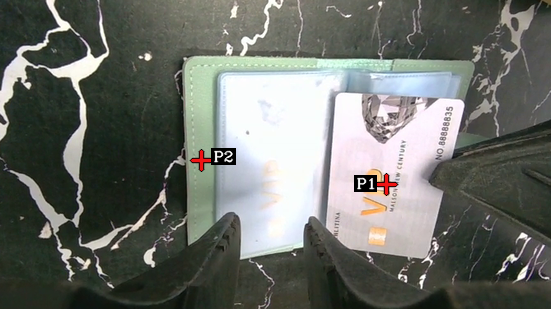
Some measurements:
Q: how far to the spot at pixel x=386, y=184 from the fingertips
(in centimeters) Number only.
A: 6.1
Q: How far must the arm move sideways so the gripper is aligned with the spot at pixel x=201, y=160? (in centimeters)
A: 3.0 left
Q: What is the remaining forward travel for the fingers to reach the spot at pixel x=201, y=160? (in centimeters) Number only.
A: 2.4
